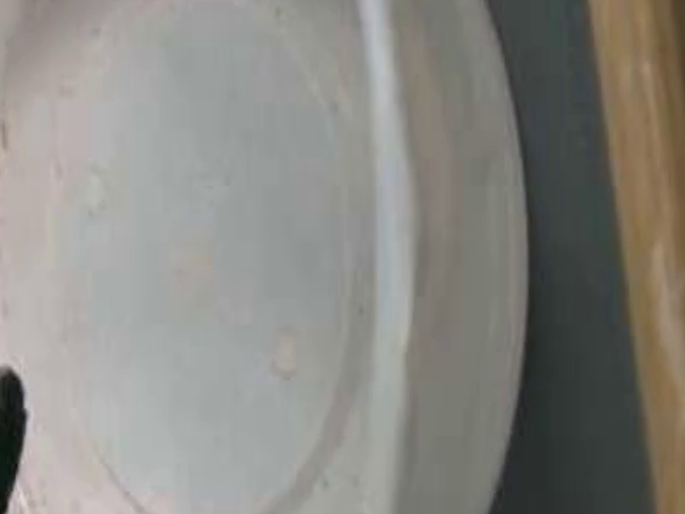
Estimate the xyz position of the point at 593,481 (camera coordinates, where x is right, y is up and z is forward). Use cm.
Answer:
(5.8, -3.9, 19.8)

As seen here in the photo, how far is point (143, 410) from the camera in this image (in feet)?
0.86

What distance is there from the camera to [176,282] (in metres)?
0.26

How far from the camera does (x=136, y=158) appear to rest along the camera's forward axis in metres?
0.26

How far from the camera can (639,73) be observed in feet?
0.56

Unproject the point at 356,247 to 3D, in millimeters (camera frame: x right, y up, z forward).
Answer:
(3, 2, 229)

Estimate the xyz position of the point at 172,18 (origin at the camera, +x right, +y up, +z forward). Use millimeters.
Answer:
(-50, 53, 247)

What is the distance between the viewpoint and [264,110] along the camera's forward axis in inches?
9.45

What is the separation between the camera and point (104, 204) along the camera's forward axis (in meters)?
0.26

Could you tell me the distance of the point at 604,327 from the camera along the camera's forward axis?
0.635ft

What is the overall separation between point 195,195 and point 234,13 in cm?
4.3

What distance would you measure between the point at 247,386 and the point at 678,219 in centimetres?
12.6

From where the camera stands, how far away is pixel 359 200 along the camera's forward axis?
227 mm

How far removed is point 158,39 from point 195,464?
3.82 inches

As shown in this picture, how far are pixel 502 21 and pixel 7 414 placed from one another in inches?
5.52

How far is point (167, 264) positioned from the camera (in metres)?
0.26
